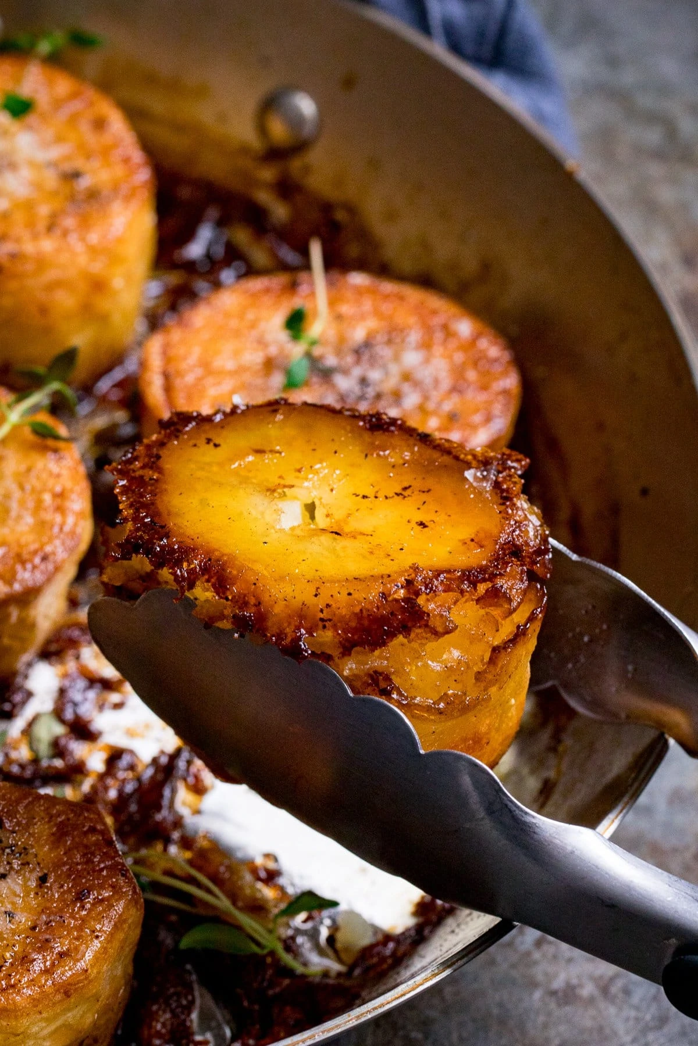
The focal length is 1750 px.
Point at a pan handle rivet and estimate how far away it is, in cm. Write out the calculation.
Pixel: (289, 120)
Endpoints: (281, 151), (296, 88)
Apparent span = sqrt((296 - 281)**2 + (151 - 88)**2) = 65 px
Real span ~ 1.3 cm
Distance = focal length * real span / apparent span = 1750 * 1.3 / 65 = 35.0 cm
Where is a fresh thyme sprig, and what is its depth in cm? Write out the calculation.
Pixel: (216, 899)
Endpoints: (125, 858), (320, 971)
Apparent span = sqrt((320 - 125)**2 + (971 - 858)**2) = 225 px
Real span ~ 3.0 cm
Distance = focal length * real span / apparent span = 1750 * 3.0 / 225 = 23.3 cm
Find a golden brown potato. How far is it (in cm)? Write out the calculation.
Pixel: (349, 554)
Endpoints: (125, 456), (534, 638)
Apparent span = sqrt((534 - 125)**2 + (638 - 456)**2) = 448 px
Real span ~ 5.5 cm
Distance = focal length * real span / apparent span = 1750 * 5.5 / 448 = 21.5 cm
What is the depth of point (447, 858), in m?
0.206
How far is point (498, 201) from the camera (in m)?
0.315
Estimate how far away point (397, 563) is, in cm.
21.0
